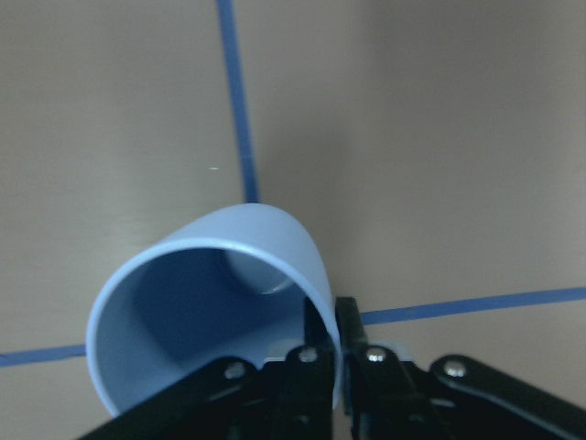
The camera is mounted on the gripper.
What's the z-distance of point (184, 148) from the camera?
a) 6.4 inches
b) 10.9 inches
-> b) 10.9 inches
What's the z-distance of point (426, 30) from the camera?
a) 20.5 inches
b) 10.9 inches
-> b) 10.9 inches
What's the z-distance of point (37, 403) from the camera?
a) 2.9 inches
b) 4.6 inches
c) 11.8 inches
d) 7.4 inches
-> c) 11.8 inches
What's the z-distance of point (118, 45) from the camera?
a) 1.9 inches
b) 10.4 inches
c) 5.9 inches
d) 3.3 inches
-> b) 10.4 inches
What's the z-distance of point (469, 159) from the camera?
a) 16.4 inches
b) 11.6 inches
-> b) 11.6 inches
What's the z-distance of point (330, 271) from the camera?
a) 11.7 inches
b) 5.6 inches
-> a) 11.7 inches
